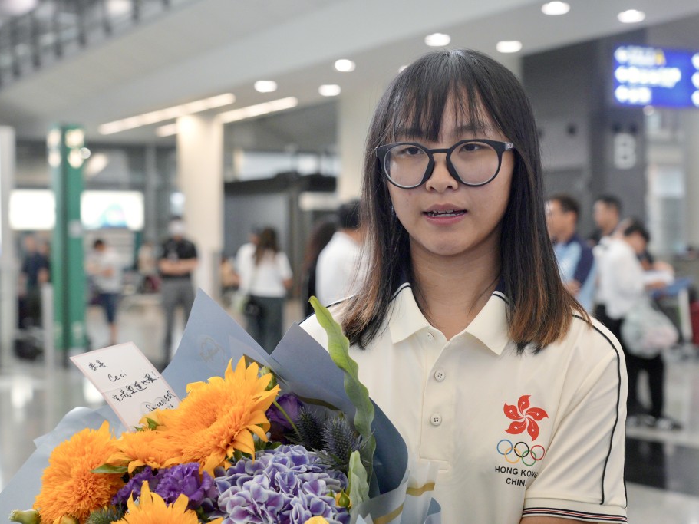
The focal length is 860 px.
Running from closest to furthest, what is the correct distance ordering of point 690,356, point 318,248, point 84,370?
point 84,370, point 318,248, point 690,356

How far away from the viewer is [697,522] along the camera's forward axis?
4.35 metres

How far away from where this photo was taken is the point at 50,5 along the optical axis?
15605 millimetres

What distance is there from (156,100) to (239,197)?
260 inches

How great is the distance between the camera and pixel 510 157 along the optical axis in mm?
1232

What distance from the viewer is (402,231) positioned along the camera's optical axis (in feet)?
4.52

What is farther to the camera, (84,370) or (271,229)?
(271,229)

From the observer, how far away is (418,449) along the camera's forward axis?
1234mm

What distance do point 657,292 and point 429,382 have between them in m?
8.63

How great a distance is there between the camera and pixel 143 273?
68.2 feet

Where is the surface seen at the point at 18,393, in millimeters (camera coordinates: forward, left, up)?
(8923, 3438, -1369)

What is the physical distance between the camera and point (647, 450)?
5869 mm

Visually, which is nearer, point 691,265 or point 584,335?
point 584,335

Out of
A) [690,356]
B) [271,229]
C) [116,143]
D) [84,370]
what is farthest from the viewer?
[116,143]

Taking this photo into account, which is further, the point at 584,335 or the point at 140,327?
the point at 140,327

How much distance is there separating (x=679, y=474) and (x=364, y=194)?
14.9 ft

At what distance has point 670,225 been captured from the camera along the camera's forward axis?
2286 cm

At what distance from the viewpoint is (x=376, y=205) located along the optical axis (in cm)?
139

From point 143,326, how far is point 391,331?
49.5ft

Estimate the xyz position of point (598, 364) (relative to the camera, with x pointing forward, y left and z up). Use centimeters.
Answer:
(117, -34, -14)

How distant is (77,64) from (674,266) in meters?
10.8

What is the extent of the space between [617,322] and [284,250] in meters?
14.1

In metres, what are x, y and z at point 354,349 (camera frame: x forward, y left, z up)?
(1.34, -0.01, -0.14)
